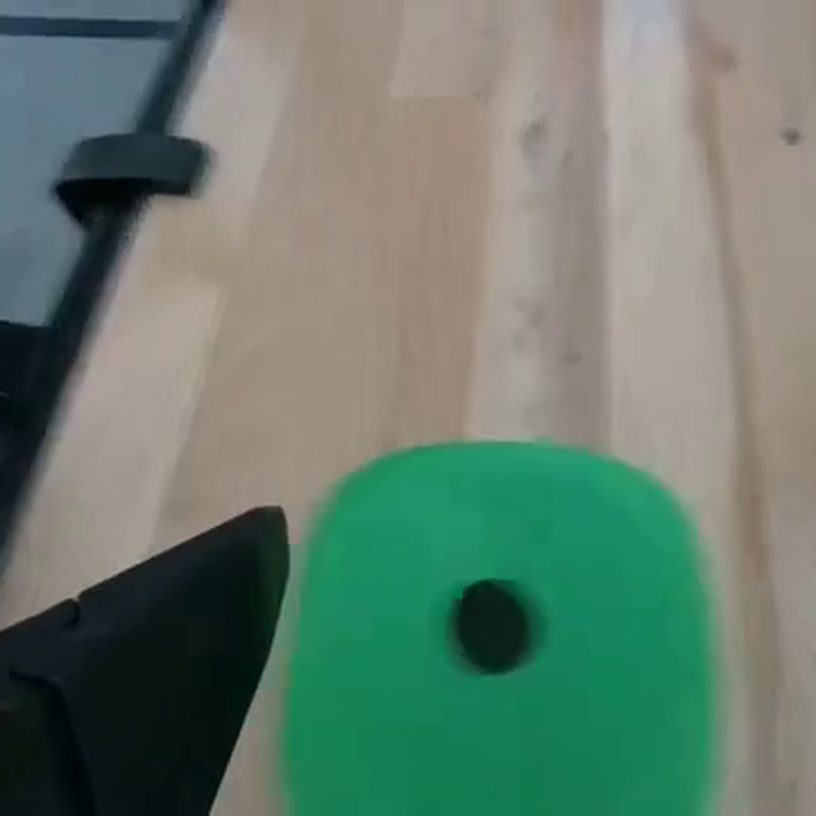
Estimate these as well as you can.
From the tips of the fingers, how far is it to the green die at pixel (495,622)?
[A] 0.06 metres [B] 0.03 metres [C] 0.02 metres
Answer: C
